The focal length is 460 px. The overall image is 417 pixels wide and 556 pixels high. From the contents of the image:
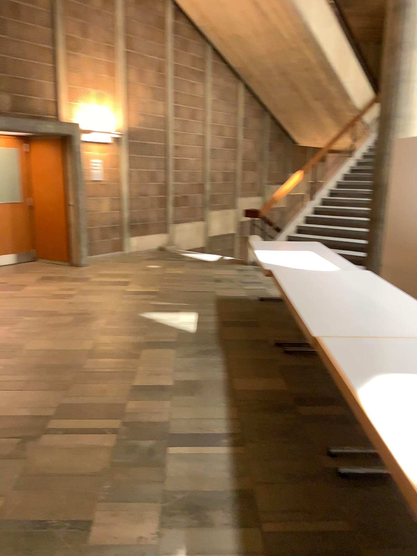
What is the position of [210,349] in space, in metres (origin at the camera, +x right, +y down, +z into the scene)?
(0.03, 0.69, 4.11)

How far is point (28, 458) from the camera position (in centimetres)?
252

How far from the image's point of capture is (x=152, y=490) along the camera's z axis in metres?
2.28

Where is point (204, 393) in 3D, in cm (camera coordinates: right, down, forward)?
(-2, 87, 330)

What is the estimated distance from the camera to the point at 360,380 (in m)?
1.84

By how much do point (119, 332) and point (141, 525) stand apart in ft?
8.35

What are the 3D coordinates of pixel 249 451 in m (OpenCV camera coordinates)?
(0.24, 1.02, 2.61)

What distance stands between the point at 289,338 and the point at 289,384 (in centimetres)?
95

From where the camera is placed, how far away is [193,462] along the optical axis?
2506mm

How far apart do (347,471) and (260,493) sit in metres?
0.50

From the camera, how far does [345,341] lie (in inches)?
89.9

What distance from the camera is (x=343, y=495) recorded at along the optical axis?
227 cm

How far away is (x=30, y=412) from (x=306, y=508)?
1.81 m

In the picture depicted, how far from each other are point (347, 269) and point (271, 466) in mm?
2167

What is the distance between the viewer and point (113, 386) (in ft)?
11.1

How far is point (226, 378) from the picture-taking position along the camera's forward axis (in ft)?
11.7

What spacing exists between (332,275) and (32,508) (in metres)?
2.67

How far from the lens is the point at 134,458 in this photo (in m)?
2.53
